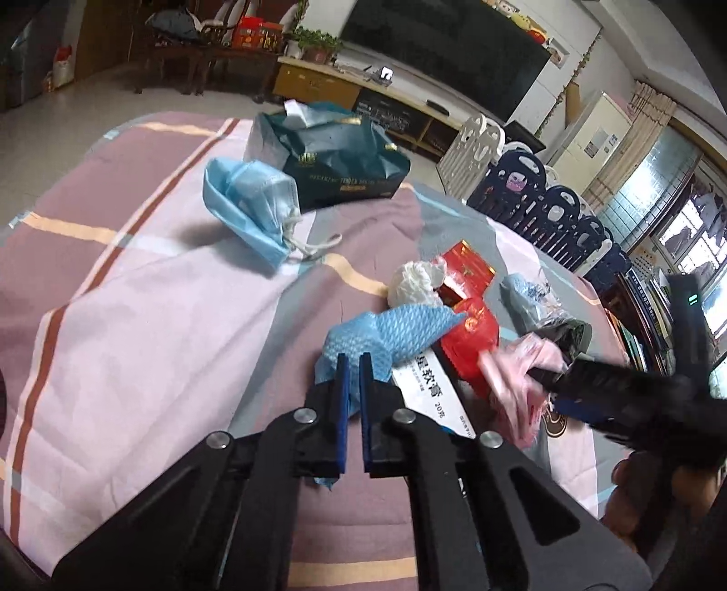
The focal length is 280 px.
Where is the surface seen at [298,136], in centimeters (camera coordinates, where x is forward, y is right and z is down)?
(20.5, -4.5, -13.0)

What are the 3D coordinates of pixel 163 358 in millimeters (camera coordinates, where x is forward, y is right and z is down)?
(127, -106, 37)

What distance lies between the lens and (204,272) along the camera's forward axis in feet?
0.556

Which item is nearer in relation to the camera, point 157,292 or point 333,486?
point 333,486

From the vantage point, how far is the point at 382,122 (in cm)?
185.0

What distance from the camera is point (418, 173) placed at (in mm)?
1771

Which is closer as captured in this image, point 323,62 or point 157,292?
point 157,292

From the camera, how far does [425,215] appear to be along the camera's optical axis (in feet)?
1.094

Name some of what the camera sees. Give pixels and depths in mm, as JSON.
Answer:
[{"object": "dark green tissue pack", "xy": [336, 159], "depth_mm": 225}, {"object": "blue face mask", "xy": [250, 204], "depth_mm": 177}, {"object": "patchwork cloth", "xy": [136, 282], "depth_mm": 141}, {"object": "blue textured glove", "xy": [386, 334], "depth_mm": 149}]

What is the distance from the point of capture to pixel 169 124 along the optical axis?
0.270 metres

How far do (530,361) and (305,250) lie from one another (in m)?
0.199

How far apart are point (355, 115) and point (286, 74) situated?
194.2 centimetres

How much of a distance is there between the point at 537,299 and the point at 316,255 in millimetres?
259

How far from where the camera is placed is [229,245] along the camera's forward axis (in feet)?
0.622

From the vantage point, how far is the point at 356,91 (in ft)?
5.361

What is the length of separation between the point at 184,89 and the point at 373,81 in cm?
150.4

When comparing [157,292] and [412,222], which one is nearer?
[157,292]

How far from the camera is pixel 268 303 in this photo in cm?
17.8
